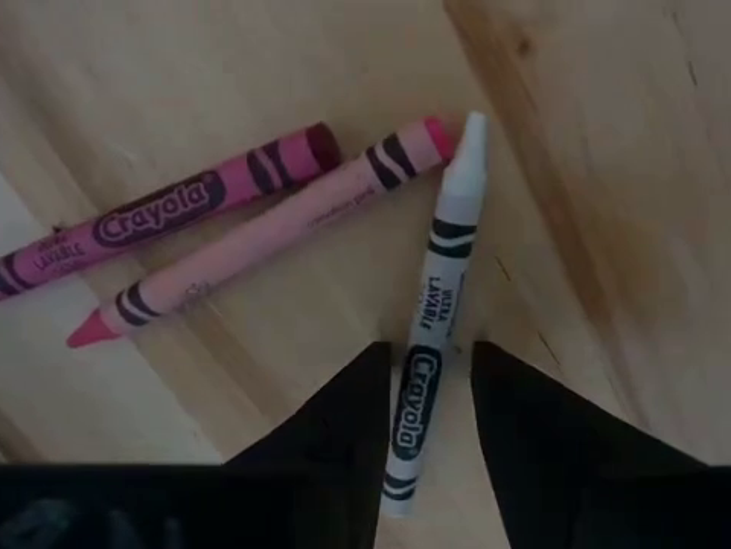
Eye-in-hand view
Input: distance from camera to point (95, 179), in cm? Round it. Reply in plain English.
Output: The range from the camera to point (95, 179) is 10 centimetres.
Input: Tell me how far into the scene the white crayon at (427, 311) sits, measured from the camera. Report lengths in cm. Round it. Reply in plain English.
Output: Along the camera's viewing axis, the white crayon at (427, 311) is 10 centimetres out.
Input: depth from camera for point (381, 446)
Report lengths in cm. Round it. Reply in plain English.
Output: Point (381, 446) sits 8 centimetres from the camera.
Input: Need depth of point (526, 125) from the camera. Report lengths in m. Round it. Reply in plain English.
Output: From the lens, point (526, 125) is about 0.09 metres away.
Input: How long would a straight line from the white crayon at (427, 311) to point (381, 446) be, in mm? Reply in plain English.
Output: The actual distance between the white crayon at (427, 311) and point (381, 446) is close to 28 millimetres.
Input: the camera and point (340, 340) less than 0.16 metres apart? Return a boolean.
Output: true
